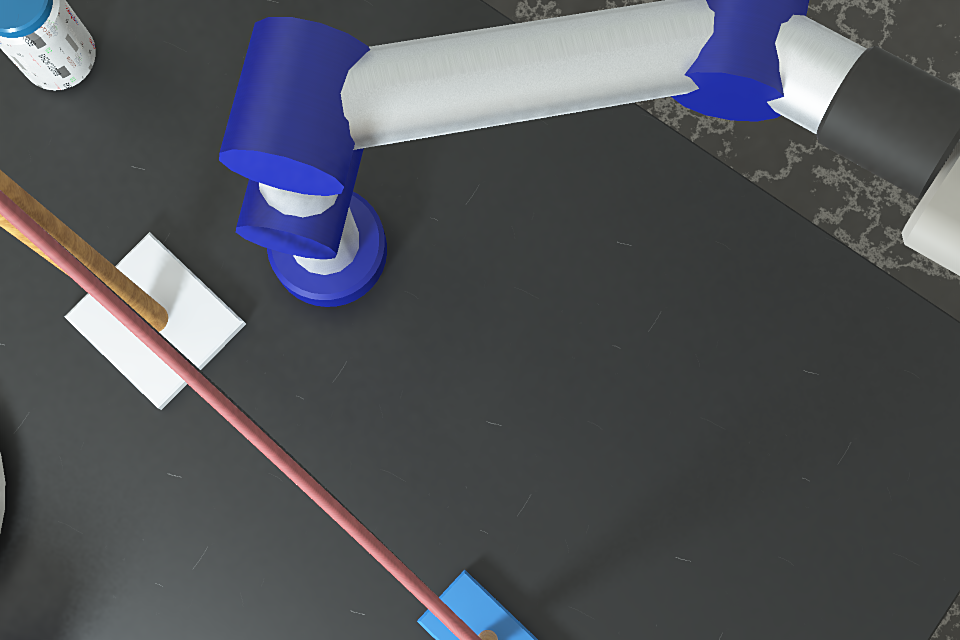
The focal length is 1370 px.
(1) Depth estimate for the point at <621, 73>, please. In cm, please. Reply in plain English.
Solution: The estimated depth of the point at <621, 73> from the camera is 77.9 centimeters.
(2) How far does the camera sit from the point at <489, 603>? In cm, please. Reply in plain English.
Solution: In this image, the depth of the point at <489, 603> is roughly 105.8 centimeters.
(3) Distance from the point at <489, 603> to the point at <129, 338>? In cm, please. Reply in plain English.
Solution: The straight-line distance between the point at <129, 338> and the point at <489, 603> is 35.7 centimeters.
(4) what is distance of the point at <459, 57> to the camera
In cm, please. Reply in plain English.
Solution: From where the picture was taken, the point at <459, 57> is about 76.3 centimeters away.
